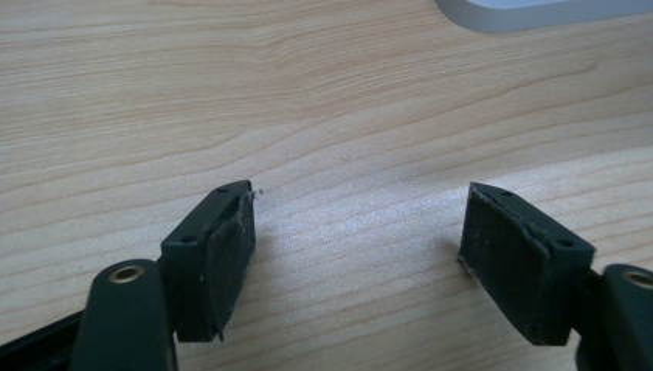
Question: If I drew a straight line from the spot at pixel (158, 280) to the spot at pixel (255, 142), how long would it be (mm)? Digits only.
Answer: 73

Question: If I drew a straight line from the spot at pixel (28, 149) to the spot at pixel (418, 67), how long would it be (mm)? Digits only.
Answer: 157

Question: If I drew a straight line from the spot at pixel (103, 289) to the spot at pixel (114, 162), how long would it be (mm)? Digits only.
Answer: 78

Question: Tell which is farther away: the spot at pixel (103, 289) or the spot at pixel (421, 267).
Answer: spot at pixel (421, 267)

Question: For this photo, is the spot at pixel (418, 67) or the spot at pixel (255, 142) closer to the camera?
Answer: spot at pixel (255, 142)

